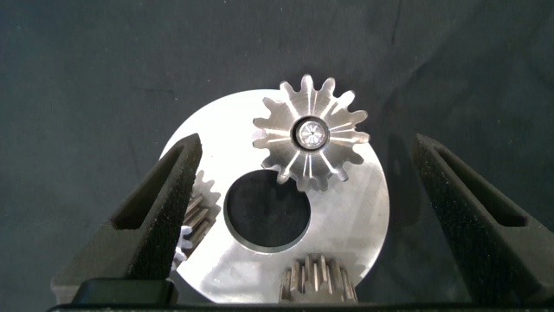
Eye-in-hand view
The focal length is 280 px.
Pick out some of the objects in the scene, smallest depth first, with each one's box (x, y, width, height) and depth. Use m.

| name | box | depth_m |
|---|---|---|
| silver metal gear | [253, 75, 117, 117] | 0.115 |
| silver metal gear | [280, 255, 78, 48] | 0.147 |
| silver metal gear | [171, 171, 50, 99] | 0.154 |
| round metal plate | [162, 90, 227, 213] | 0.155 |

